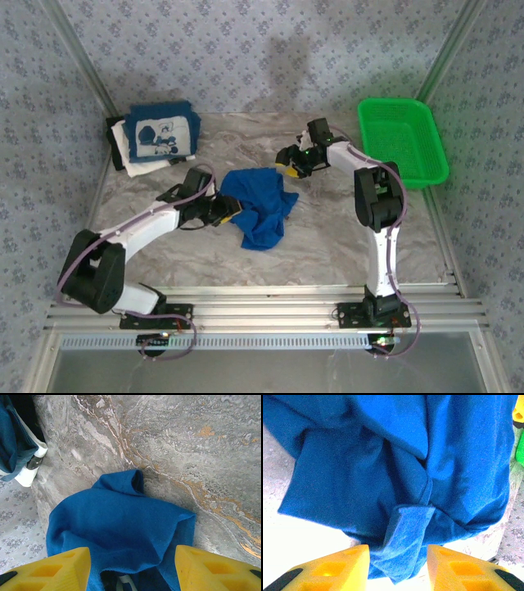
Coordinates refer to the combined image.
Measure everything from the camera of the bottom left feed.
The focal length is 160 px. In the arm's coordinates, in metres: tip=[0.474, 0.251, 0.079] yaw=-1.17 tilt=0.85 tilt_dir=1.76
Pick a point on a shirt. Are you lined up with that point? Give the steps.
Shirt: pixel (122, 525)
Spot straight below the gripper: (172, 529)
Offset right in the picture ~ -0.044 m
Offset up in the picture ~ -0.010 m, ignoring height (the point only appears above the landing spot because of the viewpoint)
Picture right, in the arm's axes = (cos(yaw), sin(yaw)) = (cos(-1.17), sin(-1.17)) = (0.390, -0.921)
Picture up, in the arm's axes = (-sin(yaw), cos(yaw)) = (0.921, 0.390)
Move = offset right * picture right + offset up * picture up = -0.044 * (0.390, -0.921) + (-0.010) * (0.921, 0.390) = (-0.026, 0.037) m
Target = tip + move = (0.474, 0.251) + (-0.026, 0.037) = (0.448, 0.288) m
Distance to move = sqrt((-0.026)**2 + 0.037**2) = 0.045 m
Lined up (within 0.02 m)? 0.045 >= 0.02, so no
